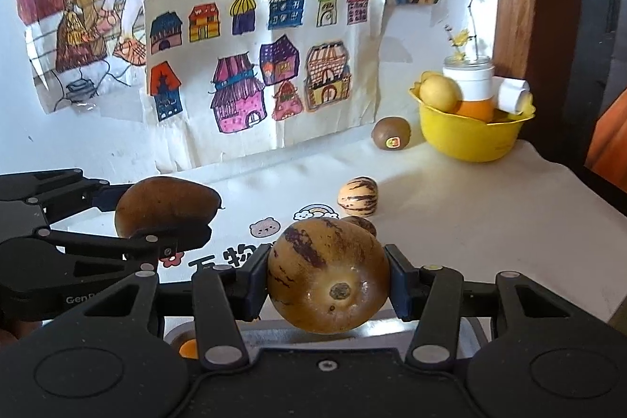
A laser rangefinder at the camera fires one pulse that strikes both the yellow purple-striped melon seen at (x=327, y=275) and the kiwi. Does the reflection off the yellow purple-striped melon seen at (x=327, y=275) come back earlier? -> yes
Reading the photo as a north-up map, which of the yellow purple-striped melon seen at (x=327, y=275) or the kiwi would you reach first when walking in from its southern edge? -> the yellow purple-striped melon
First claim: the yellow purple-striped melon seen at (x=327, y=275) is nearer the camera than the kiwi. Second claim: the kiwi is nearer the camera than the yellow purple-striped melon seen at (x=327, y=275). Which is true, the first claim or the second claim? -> the first claim
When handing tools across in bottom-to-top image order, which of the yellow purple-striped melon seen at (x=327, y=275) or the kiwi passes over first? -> the yellow purple-striped melon
